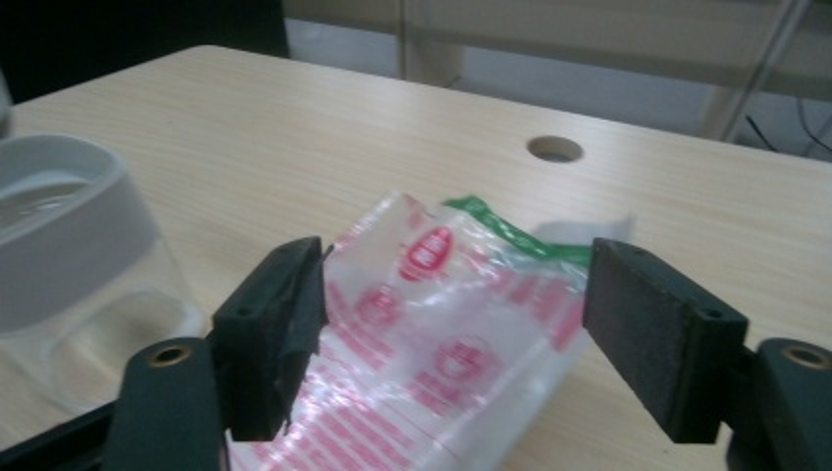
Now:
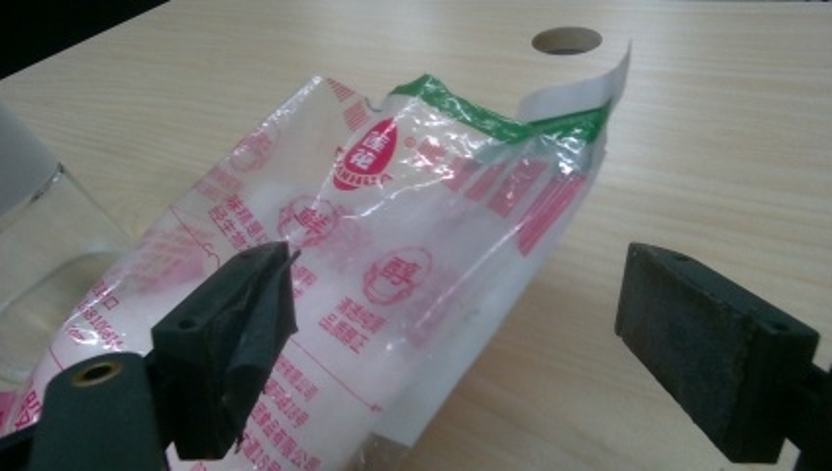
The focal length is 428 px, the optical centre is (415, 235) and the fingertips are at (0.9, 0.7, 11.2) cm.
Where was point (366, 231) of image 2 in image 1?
[431, 317]
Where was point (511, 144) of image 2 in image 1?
[541, 260]
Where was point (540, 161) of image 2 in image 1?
[568, 275]
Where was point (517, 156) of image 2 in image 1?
[546, 271]
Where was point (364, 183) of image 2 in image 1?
[425, 277]
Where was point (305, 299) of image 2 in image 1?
[388, 369]
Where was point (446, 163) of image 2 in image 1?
[490, 269]
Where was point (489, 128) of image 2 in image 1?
[523, 245]
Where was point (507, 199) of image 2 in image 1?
[540, 305]
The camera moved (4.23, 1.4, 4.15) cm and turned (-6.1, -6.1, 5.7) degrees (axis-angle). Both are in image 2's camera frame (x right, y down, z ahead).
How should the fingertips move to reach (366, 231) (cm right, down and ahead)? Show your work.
Match in image 1: (431, 317)
Lens distortion: small
With the camera's turn undone = (431, 317) rotated by (6.1, 6.1, -5.7) degrees = (482, 267)
Parallax in x = 482 - 366 = 116 px
Pixels from centre = 482 - 415 = 67 px
Depth = (focal length * move right - pixels from centre * move ahead) / parallax = (428 * 4.23 - 67 * 4.15) / 116 = (1810.44 - 278.05) / 116 = 1532.39 / 116 = 13.2 cm
Right of the camera = (x - centre x) * depth / focal length = (366 - 415) * 13.2 / 428 = -1.5 cm
Down from the camera = (y - centre y) * depth / focal length = (231 - 235) * 13.2 / 428 = -0.1 cm
From the fingertips = (right, down, depth) - fingertips = (-1.5, -0.1, 13.2) - (0.9, 0.7, 11.2) = (-2.4, -0.8, 2.0) cm
Would closing now pinch that exact spot? no
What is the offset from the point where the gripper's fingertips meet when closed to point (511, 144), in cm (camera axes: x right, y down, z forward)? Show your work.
Match in image 1: (541, 260)
Lens distortion: small
With the camera's turn undone = (541, 260) rotated by (6.1, 6.1, -5.7) degrees = (592, 199)
Parallax in x = 592 - 511 = 81 px
Pixels from centre = 592 - 415 = 177 px
Depth = (focal length * move right - pixels from centre * move ahead) / parallax = (428 * 4.23 - 177 * 4.15) / 81 = (1810.44 - 734.55) / 81 = 1075.89 / 81 = 13.3 cm
Right of the camera = (x - centre x) * depth / focal length = (511 - 415) * 13.3 / 428 = 3.0 cm
Down from the camera = (y - centre y) * depth / focal length = (144 - 235) * 13.3 / 428 = -2.8 cm
From the fingertips = (right, down, depth) - fingertips = (3.0, -2.8, 13.3) - (0.9, 0.7, 11.2) = (2.1, -3.5, 2.1) cm
Would closing now pinch that exact spot? no
